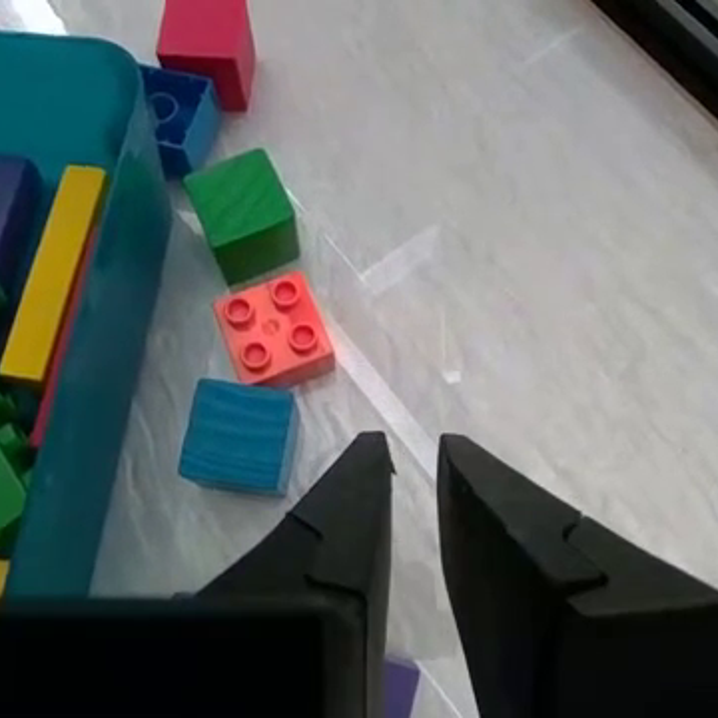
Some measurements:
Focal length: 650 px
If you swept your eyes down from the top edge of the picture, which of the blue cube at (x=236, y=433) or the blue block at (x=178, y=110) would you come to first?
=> the blue block
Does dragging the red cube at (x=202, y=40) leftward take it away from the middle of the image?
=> yes
